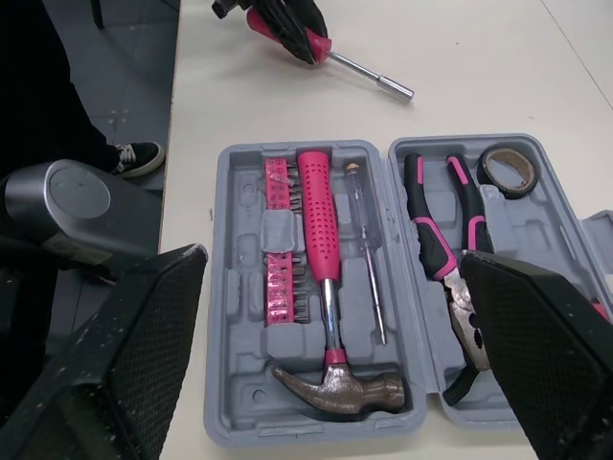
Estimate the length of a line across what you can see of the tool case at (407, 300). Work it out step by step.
Real span ≈ 19.7 cm
Edges: (401, 139), (412, 432)
Span in the image = sqrt((412 - 401)^2 + (432 - 139)^2) = 293 px
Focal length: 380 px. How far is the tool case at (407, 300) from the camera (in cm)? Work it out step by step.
Depth = focal length * real span / span in the image = 380 * 19.7 / 293 = 25.5 cm
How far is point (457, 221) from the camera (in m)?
0.262
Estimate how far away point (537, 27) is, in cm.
38.3
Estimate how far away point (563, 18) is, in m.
0.390
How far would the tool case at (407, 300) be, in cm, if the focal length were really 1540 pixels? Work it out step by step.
Depth = focal length * real span / span in the image = 1540 * 19.7 / 293 = 103.5 cm
